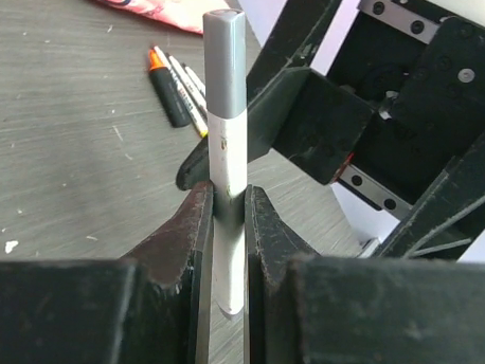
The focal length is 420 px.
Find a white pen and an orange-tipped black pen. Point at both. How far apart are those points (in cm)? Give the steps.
White pen: at (225, 24), depth ≈ 11.3 cm
Orange-tipped black pen: at (159, 73), depth ≈ 48.2 cm
Offset in the image plane ≈ 9.8 cm
Depth offset = 48.2 − 11.3 = 36.9 cm
Straight-line distance = √(offset in the image plane² + depth offset²) = √(9.8² + 36.9²) = 38.2 cm
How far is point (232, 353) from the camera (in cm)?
40.0
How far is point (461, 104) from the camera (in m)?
0.171
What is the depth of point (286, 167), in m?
0.622
